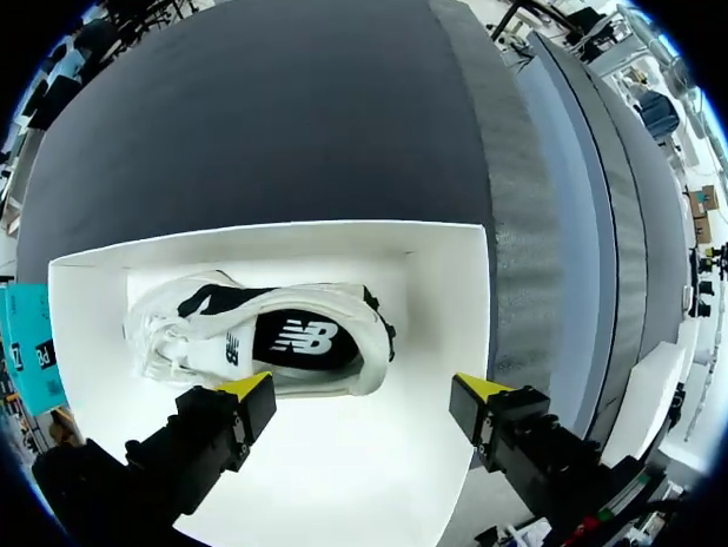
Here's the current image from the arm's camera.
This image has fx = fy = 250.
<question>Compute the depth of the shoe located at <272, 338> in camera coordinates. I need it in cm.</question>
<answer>about 20.3 centimeters</answer>
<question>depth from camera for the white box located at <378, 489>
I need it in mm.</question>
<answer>about 233 millimeters</answer>
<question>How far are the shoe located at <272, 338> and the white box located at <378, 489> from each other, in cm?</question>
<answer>about 24.7 centimeters</answer>
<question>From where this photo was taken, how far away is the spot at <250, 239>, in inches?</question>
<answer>about 5.4 inches</answer>
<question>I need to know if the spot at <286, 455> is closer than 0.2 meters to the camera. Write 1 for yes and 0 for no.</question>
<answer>0</answer>
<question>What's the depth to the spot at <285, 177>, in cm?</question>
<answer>about 24.7 centimeters</answer>
